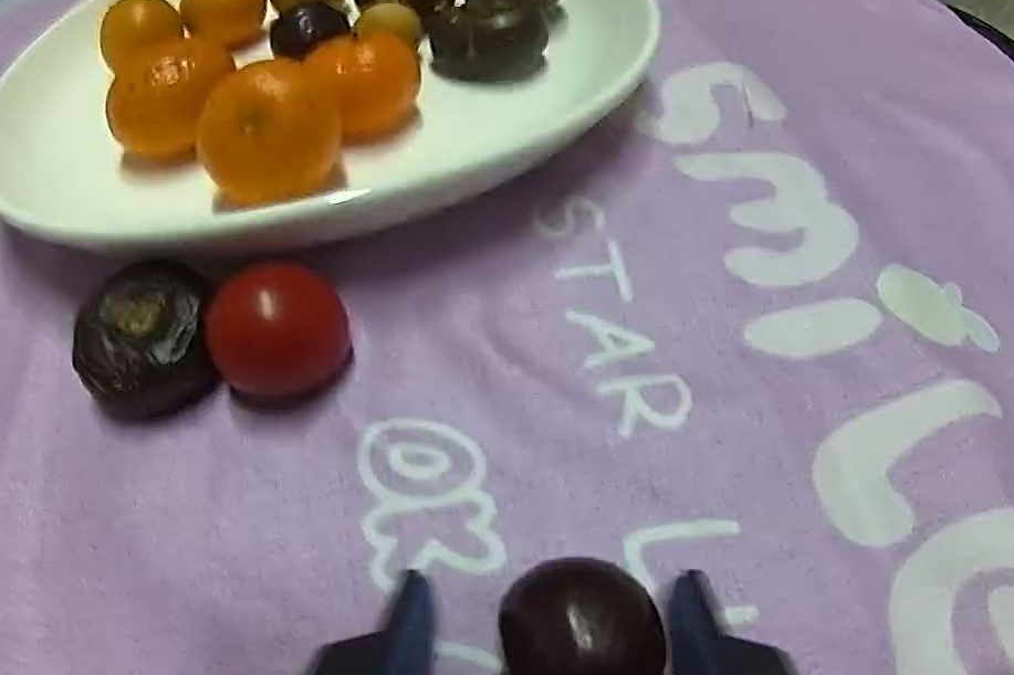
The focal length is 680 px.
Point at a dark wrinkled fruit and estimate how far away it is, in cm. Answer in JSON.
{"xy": [146, 354], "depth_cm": 13.5}
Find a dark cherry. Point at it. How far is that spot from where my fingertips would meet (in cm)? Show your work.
Where the fingertips would meet: at (547, 590), depth ≈ 13.1 cm
Dark cherry: at (581, 656), depth ≈ 10.3 cm
Ahead = object depth - fingertip depth = 10.3 - 13.1 = -2.8 cm
Right of the fingertips ≈ 0.5 cm
Down from the fingertips ≈ 0.4 cm
Total distance = √(ahead² + right² + down²) = √((-2.8)² + 0.5² + 0.4²) = 2.9 cm
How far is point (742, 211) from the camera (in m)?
0.196
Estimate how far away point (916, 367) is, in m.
0.164
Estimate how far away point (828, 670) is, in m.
0.123
